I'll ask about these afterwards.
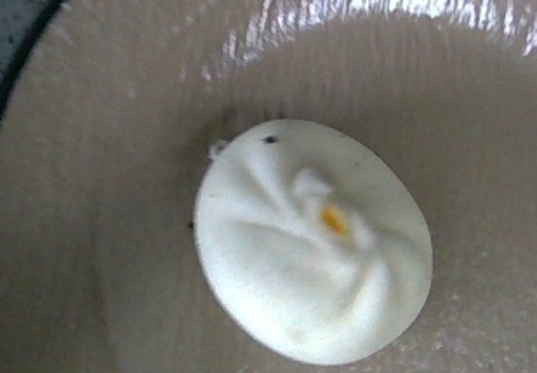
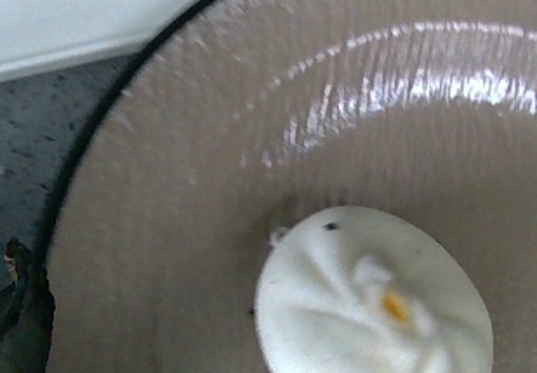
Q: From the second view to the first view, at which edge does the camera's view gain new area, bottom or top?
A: bottom
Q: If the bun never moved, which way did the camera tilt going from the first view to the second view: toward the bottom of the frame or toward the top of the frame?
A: toward the top of the frame
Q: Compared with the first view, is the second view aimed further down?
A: no
